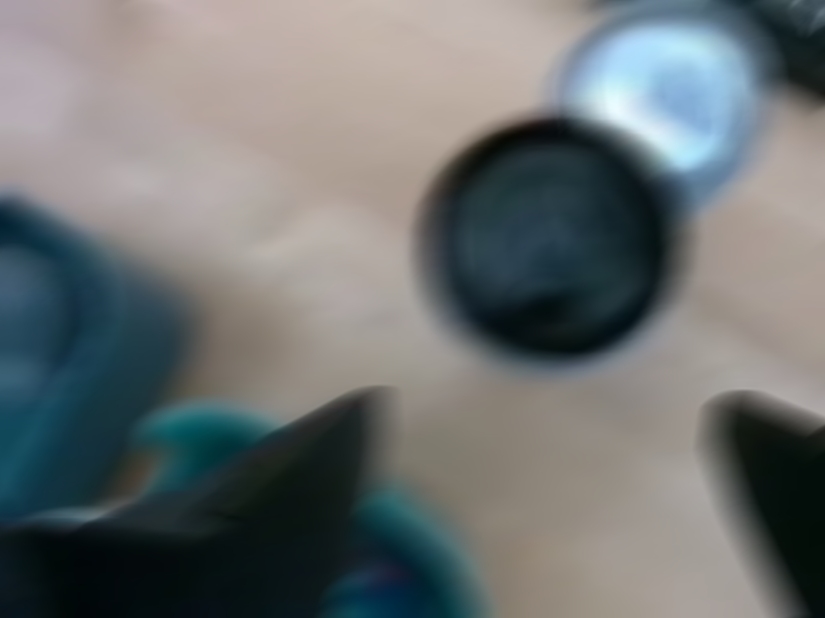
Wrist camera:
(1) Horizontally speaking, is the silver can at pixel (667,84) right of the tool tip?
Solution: yes
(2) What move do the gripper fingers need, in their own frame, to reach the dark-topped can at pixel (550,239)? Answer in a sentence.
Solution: The fingertips need to go 0.1 cm right, 2.8 cm up and 2.1 cm forward.
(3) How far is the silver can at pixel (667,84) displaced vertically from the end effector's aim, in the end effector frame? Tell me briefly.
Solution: 6.1 cm up in the wrist view.
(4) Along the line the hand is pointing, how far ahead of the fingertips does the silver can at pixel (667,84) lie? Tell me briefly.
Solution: The silver can at pixel (667,84): 7.2 cm.
